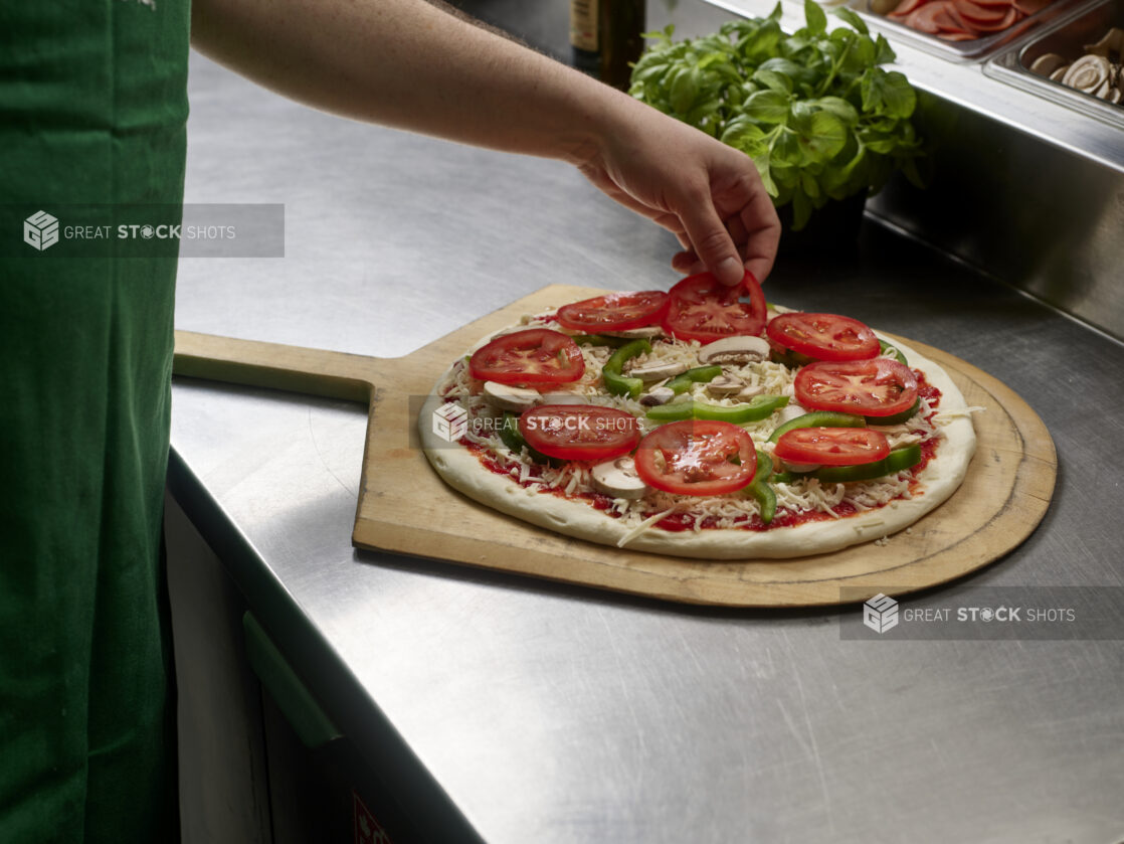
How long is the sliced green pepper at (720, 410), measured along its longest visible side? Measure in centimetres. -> I make the sliced green pepper at (720, 410) about 8.1 centimetres.
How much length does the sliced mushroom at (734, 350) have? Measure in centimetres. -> It comes to about 4.3 centimetres.
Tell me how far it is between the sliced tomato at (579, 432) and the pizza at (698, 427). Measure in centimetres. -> Close to 6.8 centimetres.
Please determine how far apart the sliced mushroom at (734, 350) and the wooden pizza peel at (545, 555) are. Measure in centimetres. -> 22.6 centimetres
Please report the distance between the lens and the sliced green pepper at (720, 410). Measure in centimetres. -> It's about 93.1 centimetres away.
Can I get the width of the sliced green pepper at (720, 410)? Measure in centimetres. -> Around 1.0 centimetres across.
